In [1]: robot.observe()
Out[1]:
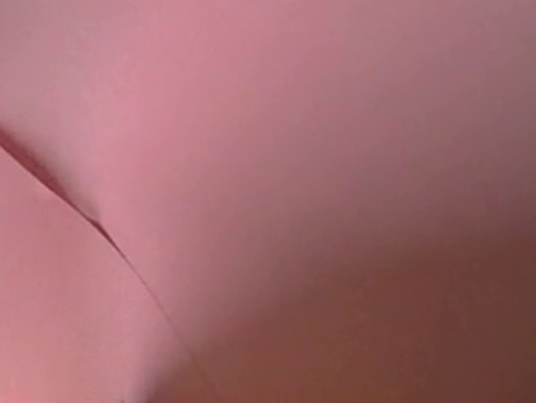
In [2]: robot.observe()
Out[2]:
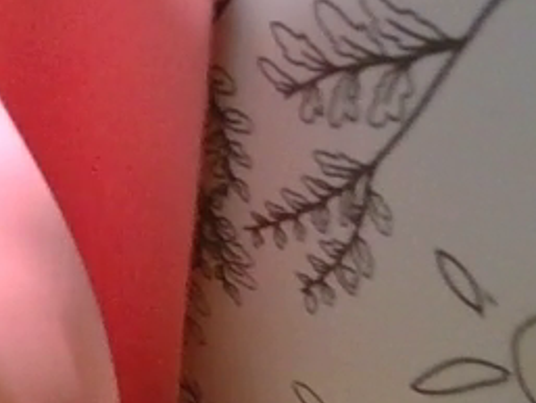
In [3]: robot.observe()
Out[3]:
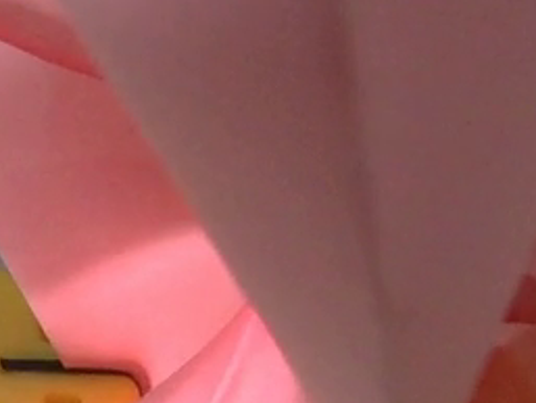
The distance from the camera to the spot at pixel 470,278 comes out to 7cm.
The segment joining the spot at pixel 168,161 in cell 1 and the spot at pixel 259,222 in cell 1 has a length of 1cm.
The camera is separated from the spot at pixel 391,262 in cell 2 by 7cm.
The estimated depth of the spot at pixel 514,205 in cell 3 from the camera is 7cm.
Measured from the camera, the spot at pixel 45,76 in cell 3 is 9cm away.
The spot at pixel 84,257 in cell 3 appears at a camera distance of 11cm.
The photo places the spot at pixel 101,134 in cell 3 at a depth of 10cm.
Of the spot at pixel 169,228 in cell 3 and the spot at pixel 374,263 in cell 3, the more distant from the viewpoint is the spot at pixel 169,228 in cell 3.
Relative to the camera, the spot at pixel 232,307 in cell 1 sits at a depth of 8cm.
